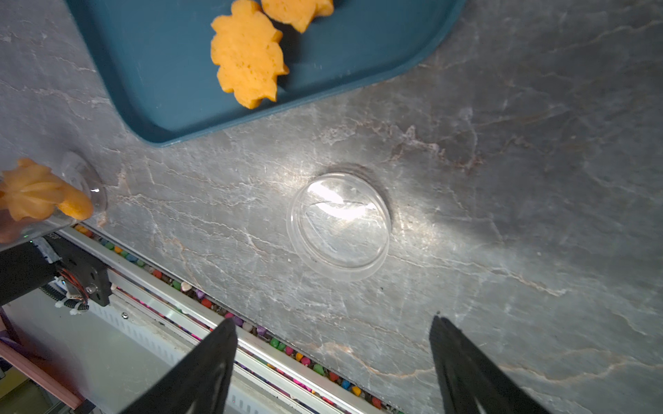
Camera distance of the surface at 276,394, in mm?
258mm
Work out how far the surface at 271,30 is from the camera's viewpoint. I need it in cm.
10.6cm
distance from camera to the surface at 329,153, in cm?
13.6cm
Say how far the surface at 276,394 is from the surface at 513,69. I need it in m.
0.330m
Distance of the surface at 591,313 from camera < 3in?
no
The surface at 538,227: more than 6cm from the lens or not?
yes
